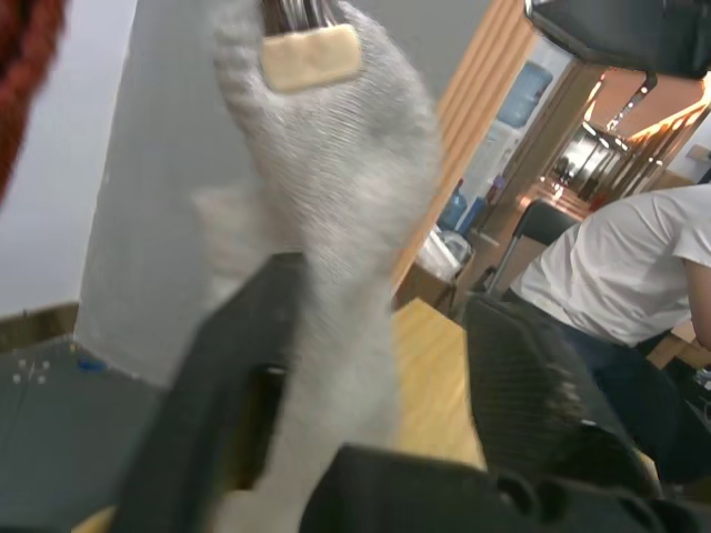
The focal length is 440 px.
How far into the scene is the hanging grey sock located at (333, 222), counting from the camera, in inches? About 4.2 inches.
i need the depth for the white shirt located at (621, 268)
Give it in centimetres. Close to 92.8 centimetres.
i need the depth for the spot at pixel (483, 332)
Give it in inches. Close to 3.8 inches.
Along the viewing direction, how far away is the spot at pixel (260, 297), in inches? About 3.2 inches from the camera.
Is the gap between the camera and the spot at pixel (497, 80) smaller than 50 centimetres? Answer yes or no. Yes.
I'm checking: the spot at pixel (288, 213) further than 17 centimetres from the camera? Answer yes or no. No.
